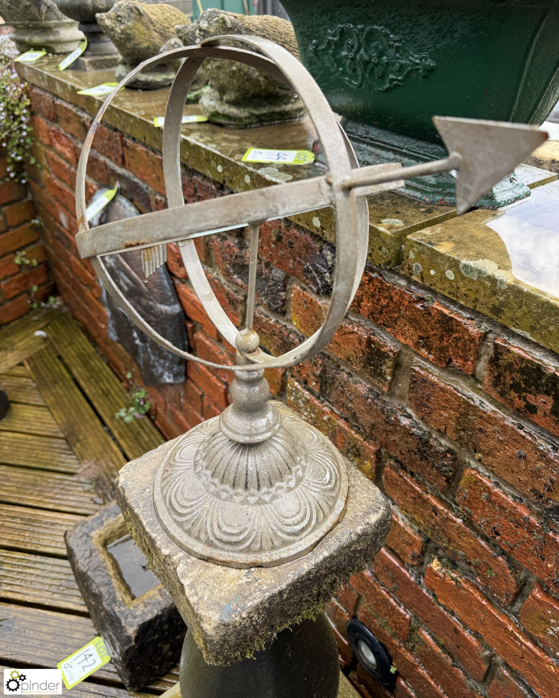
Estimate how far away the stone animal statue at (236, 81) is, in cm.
115.5
